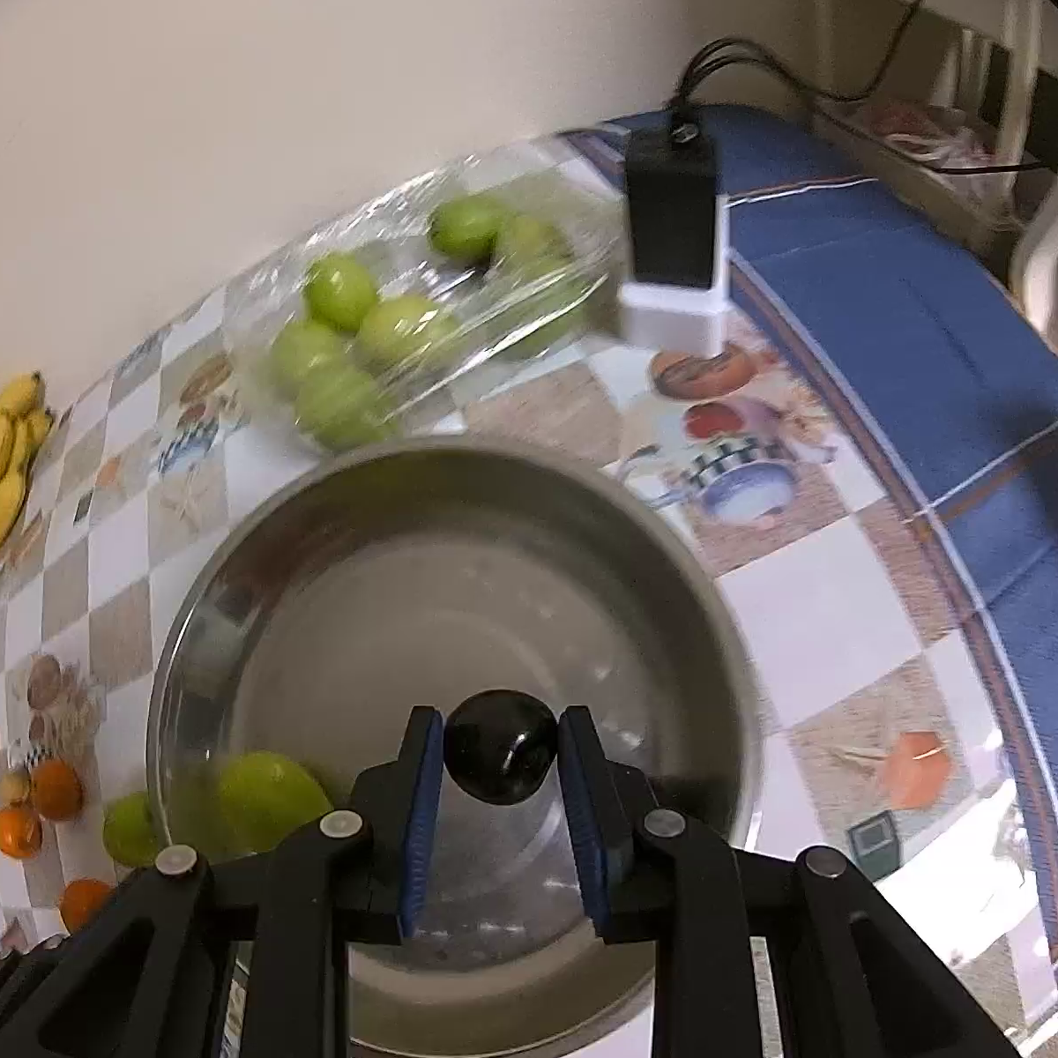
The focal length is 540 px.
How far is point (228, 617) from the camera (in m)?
0.220
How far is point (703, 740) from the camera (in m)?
0.160
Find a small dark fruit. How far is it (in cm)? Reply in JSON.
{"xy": [502, 761], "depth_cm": 11.7}
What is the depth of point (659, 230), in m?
0.179
